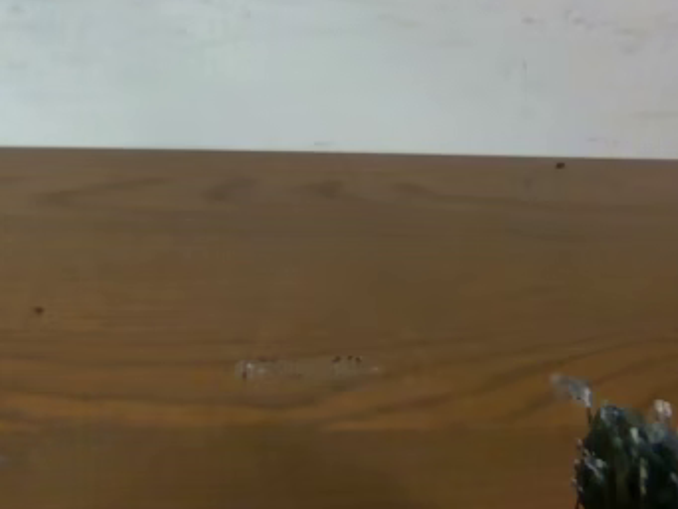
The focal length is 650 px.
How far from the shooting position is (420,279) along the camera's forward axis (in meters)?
0.458

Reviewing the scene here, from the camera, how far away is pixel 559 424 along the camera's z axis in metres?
0.357

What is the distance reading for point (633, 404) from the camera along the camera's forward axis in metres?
0.377

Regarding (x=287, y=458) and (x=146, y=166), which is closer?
(x=287, y=458)

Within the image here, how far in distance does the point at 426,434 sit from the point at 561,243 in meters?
0.249

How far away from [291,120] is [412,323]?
0.883ft

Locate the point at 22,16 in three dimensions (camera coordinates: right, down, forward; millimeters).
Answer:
(-269, -204, 513)

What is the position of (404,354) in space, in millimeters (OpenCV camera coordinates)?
(37, 58, 389)

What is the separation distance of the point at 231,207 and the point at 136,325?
162 mm

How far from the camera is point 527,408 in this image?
364mm

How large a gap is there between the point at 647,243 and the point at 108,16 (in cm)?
47.7

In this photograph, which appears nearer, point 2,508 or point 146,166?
point 2,508

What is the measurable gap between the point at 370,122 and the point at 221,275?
0.257 meters

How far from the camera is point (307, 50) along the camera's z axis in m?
0.573

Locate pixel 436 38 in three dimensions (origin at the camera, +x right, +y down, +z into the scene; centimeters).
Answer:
(8.5, -19.3, 58.8)

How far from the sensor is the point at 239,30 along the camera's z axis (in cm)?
55.3

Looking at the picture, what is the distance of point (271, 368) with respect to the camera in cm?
36.3

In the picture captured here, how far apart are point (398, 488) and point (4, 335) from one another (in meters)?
0.234

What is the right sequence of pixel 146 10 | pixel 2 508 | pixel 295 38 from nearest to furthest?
pixel 2 508 < pixel 146 10 < pixel 295 38

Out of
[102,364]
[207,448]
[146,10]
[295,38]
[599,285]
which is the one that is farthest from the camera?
[295,38]

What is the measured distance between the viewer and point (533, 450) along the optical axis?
33.9cm

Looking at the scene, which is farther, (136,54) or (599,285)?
(136,54)

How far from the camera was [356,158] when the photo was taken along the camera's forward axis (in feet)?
2.058
